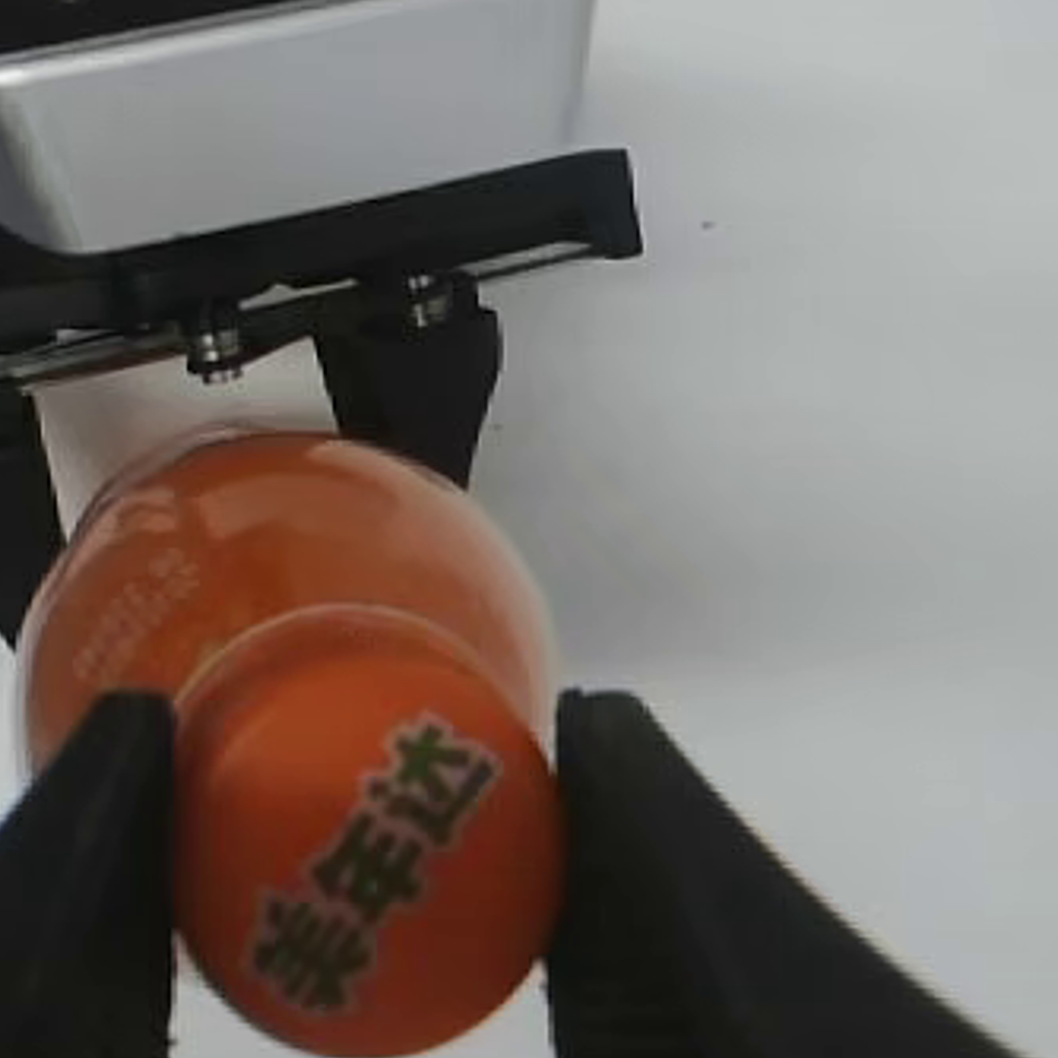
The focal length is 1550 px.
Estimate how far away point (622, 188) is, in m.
0.27
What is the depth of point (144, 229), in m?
0.17
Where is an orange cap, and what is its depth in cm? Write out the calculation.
Pixel: (372, 834)
Edges: (369, 616), (369, 1056)
Apparent size = 1056 − 616 = 440 px
Physical size ≈ 3.0 cm
Distance from the camera = focal length × physical size / apparent size = 1550 × 3.0 / 440 = 10.6 cm
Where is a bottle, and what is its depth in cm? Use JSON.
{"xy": [337, 625], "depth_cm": 11.4}
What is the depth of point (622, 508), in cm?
35.9
